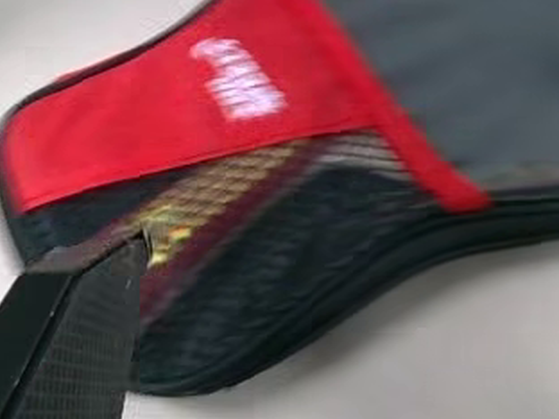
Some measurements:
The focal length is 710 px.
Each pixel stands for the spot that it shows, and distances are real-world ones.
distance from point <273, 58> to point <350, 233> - 6.9 cm
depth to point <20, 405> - 6.4 cm
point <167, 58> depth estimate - 24.3 cm
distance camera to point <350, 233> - 20.8 cm
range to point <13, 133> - 23.7 cm
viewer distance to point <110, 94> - 23.9 cm
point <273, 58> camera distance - 23.6 cm
